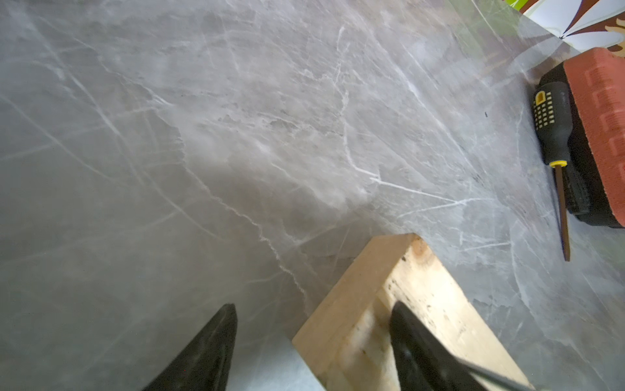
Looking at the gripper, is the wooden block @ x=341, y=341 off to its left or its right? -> Right, that's it.
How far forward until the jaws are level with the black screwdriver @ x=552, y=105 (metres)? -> The black screwdriver @ x=552, y=105 is 0.205 m ahead.
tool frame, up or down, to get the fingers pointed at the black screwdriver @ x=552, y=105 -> The gripper should go up.
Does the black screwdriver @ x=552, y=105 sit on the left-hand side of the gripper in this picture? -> Nope.
